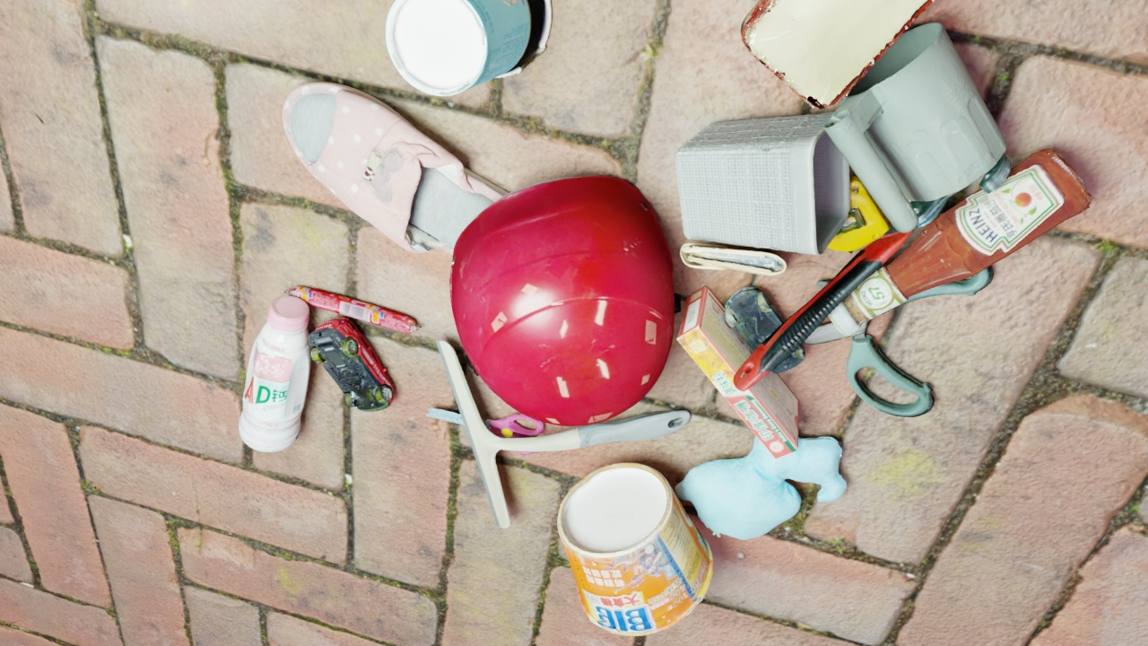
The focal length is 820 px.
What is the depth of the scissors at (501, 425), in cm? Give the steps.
Edges: (429, 417), (545, 425)
Actual size across the view ≈ 12.9 cm
Size in the image = √((545 − 429)² + (425 − 417)²) = 116 px
Depth = focal length × actual size / size in the image = 820 × 12.9 / 116 = 91.2 cm
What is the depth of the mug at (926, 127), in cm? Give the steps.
Edges: (887, 50), (979, 180)
Actual size across the view ≈ 11.7 cm
Size in the image = √((979 − 887)² + (180 − 50)²) = 159 px
Depth = focal length × actual size / size in the image = 820 × 11.7 / 159 = 60.3 cm
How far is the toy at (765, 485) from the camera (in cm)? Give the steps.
Edges: (697, 514), (842, 448)
Actual size across the view ≈ 16.3 cm
Size in the image = √((842 − 697)² + (514 − 448)²) = 159 px
Depth = focal length × actual size / size in the image = 820 × 16.3 / 159 = 84.1 cm
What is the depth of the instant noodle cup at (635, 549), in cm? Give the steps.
Edges: (608, 465), (664, 629)
Actual size across the view ≈ 17.8 cm
Size in the image = √((664 − 608)² + (629 − 465)²) = 173 px
Depth = focal length × actual size / size in the image = 820 × 17.8 / 173 = 84.4 cm
